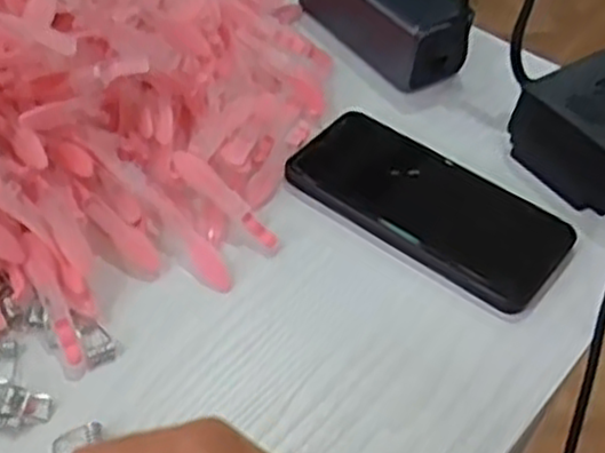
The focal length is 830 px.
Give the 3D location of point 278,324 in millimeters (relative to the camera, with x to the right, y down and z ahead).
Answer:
(-12, 50, 424)

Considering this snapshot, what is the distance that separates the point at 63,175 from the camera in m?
0.445

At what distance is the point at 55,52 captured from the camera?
0.432 meters

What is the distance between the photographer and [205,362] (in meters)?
0.406

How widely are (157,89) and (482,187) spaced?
20.2 cm

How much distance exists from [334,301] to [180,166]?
0.118m

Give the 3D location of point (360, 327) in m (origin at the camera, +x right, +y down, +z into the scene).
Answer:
(0.030, 0.052, 0.428)

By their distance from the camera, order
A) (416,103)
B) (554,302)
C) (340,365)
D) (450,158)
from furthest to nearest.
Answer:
(416,103) > (450,158) > (554,302) > (340,365)

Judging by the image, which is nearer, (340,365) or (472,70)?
(340,365)

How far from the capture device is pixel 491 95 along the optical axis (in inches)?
22.71

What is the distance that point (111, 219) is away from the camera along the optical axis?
0.446 m

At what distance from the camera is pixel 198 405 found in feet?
1.276

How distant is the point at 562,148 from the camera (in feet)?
1.664

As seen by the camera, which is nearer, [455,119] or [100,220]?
[100,220]

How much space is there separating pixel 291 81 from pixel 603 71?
0.630 ft

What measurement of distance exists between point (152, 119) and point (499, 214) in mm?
210

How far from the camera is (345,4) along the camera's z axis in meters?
0.585

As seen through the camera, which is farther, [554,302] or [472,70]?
[472,70]

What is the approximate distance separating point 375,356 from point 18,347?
0.176 metres

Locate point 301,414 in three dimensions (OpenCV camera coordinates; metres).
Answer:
(-0.001, 0.088, 0.390)

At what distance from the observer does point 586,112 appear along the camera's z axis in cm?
49.6

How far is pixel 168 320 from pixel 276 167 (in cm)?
12.6

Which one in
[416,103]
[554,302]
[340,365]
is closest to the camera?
[340,365]
